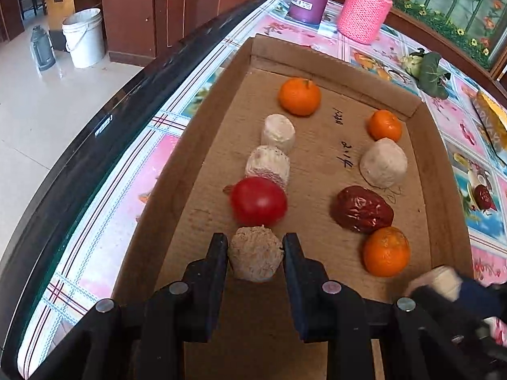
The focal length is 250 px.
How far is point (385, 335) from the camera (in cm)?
6.2
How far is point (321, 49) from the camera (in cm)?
31.5
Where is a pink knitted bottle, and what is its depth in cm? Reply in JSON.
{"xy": [368, 4], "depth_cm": 30.5}
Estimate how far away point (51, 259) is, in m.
0.109
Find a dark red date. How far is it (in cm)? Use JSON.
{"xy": [362, 213], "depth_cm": 14.3}
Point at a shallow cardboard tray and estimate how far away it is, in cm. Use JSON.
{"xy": [192, 162], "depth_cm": 15.1}
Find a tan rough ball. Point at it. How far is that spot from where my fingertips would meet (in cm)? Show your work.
Where the fingertips would meet: at (255, 239), depth ~ 13.1 cm
Tan rough ball: at (255, 259), depth ~ 11.2 cm
Forward = object depth - fingertip depth = 11.2 - 13.1 = -1.9 cm
Right of the fingertips ~ 0.0 cm
Down from the fingertips ~ 0.5 cm
Distance = sqrt(forward**2 + right**2 + down**2) = sqrt((-1.9)**2 + 0.0**2 + 0.5**2) = 2.0 cm
